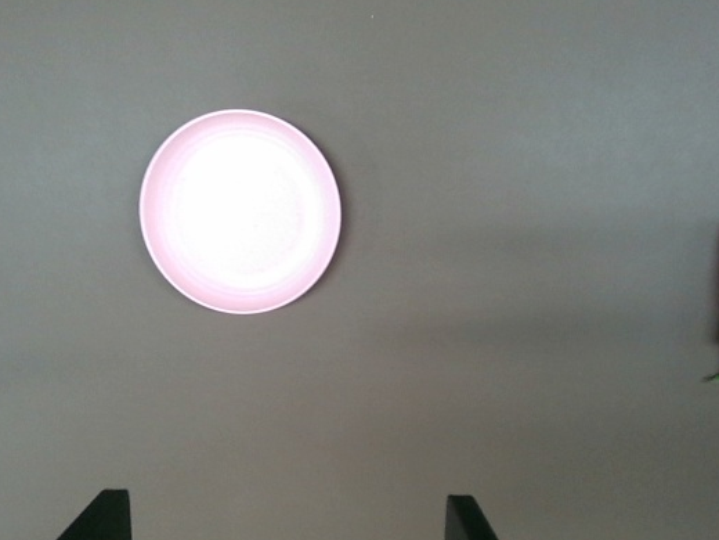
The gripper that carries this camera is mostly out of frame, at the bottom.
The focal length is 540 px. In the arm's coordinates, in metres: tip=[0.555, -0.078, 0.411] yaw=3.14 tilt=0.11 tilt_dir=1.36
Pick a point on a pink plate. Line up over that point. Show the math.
Pink plate: at (241, 211)
Spot straight below the gripper: (321, 307)
Error right in the picture ~ -0.078 m
Error up in the picture ~ 0.102 m
Picture right, in the arm's axes = (cos(yaw), sin(yaw)) = (cos(3.14), sin(3.14)) = (-1.000, 0.002)
Picture up, in the arm's axes = (-sin(yaw), cos(yaw)) = (-0.002, -1.000)
Move = error right * picture right + error up * picture up = -0.078 * (-1.000, 0.002) + 0.102 * (-0.002, -1.000) = (0.078, -0.102) m
New position = tip + move = (0.555, -0.078) + (0.078, -0.102) = (0.633, -0.180) m
Distance to move = sqrt(0.078**2 + (-0.102)**2) = 0.128 m
Already lined up (within 0.02 m)? 0.128 >= 0.02, so no
